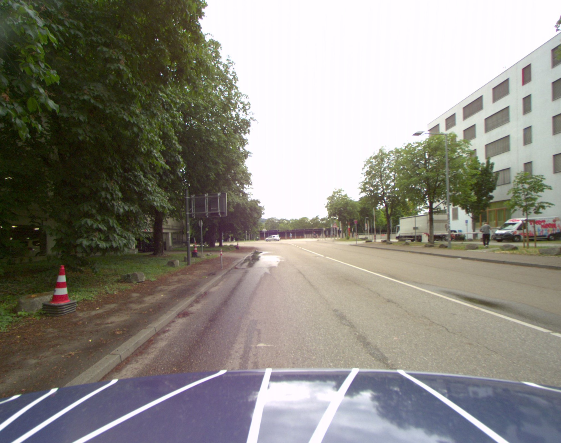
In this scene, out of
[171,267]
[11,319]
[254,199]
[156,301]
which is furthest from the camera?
[254,199]

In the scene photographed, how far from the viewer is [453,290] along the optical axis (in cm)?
732

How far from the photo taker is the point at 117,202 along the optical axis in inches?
257

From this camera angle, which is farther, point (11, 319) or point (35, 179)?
point (35, 179)

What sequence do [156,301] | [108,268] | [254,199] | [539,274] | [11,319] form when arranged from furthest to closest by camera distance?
[254,199], [108,268], [539,274], [156,301], [11,319]

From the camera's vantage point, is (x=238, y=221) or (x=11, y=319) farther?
(x=238, y=221)

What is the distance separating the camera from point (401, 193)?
26.6 metres

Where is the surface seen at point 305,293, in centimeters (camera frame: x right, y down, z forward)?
(71, 213, 745)

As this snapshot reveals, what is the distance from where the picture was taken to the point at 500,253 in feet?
48.3

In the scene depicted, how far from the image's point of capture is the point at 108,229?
664 centimetres

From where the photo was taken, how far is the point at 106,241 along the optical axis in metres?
6.66

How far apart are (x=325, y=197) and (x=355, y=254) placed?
122 ft

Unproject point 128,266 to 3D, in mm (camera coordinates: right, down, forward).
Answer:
(-7676, 2277, 12454)

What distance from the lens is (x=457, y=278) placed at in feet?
29.7

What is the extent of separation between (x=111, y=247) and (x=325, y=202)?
165ft

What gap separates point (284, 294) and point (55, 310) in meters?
5.24

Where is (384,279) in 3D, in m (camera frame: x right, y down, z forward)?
(3.78, 2.13, 9.43)

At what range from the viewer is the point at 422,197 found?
22.5 metres

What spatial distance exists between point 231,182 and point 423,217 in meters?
25.5

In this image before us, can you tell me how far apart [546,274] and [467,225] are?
102ft

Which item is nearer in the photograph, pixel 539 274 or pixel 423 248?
pixel 539 274

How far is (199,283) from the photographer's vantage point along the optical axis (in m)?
9.09

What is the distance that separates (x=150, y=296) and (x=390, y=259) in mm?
13195
